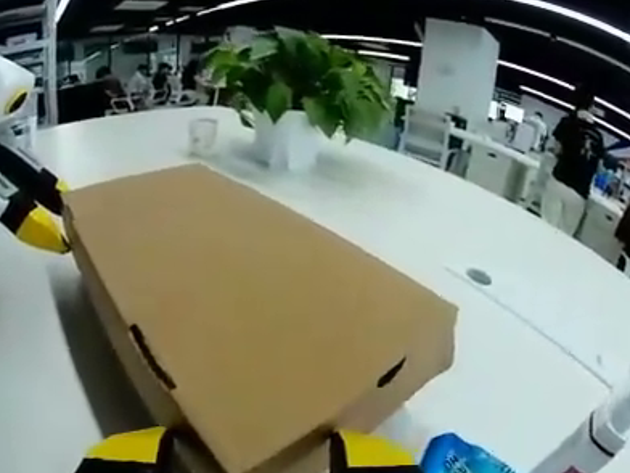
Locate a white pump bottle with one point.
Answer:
[589,431]

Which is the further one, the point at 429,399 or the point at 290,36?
the point at 290,36

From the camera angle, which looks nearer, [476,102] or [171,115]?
[171,115]

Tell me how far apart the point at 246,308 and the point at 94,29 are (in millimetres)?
6879

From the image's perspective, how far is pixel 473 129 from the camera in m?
4.874

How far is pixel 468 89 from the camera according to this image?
4.804 m

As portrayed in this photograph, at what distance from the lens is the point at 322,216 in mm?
507

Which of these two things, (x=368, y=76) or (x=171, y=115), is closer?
(x=368, y=76)

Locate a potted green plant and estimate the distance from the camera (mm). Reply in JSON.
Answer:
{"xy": [299, 94], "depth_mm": 581}

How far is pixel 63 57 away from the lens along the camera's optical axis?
4.187m

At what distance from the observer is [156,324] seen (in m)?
0.123

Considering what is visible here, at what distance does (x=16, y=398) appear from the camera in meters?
0.147

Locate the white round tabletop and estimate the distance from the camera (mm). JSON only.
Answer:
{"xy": [2, 375], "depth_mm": 156}

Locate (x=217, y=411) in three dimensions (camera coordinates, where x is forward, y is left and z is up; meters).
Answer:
(0.095, 0.029, -0.055)

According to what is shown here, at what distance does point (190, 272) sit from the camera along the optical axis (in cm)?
15.9

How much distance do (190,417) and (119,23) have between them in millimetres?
6904

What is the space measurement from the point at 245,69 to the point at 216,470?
2.099 ft

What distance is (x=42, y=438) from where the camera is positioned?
0.131 metres

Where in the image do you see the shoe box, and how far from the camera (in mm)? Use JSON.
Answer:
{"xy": [251, 311], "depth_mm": 141}

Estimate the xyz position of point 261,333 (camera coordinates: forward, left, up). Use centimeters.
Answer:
(13.0, 2.1, -3.9)

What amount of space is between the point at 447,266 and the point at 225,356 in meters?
0.384
